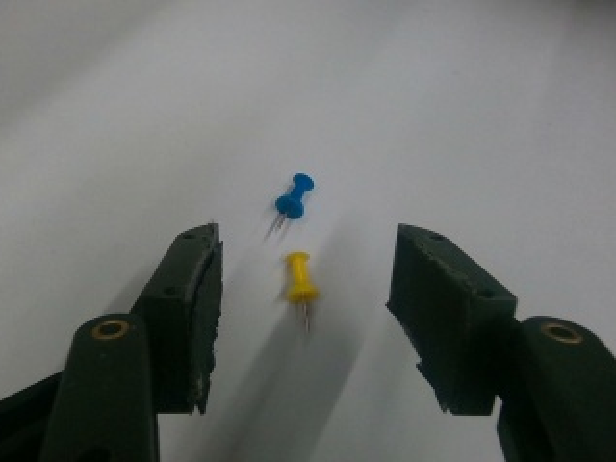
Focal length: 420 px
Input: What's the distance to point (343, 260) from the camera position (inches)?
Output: That's 5.1 inches.
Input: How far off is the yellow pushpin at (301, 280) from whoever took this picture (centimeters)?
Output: Close to 11.9 centimeters.
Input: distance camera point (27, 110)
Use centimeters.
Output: 12.4 centimeters from the camera.
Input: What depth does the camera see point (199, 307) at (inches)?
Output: The camera is 2.9 inches from point (199, 307).
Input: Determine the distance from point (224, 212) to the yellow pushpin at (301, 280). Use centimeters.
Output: It's about 3.1 centimeters.
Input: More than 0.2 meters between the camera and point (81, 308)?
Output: no
